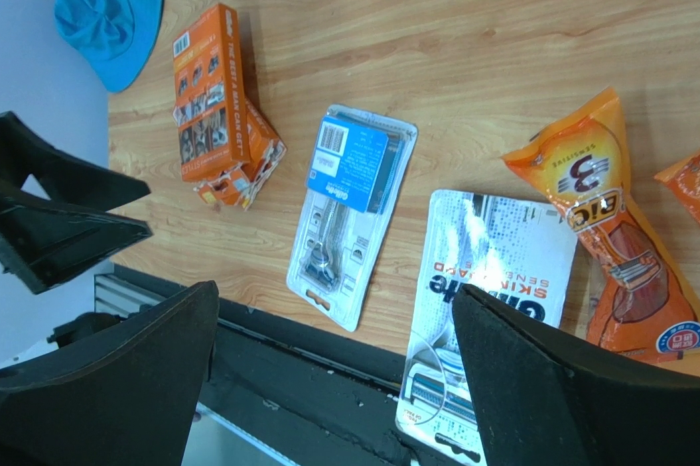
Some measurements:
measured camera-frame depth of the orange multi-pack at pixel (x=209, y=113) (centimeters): 46.2
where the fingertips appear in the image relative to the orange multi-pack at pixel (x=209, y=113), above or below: below
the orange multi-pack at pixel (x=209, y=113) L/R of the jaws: left
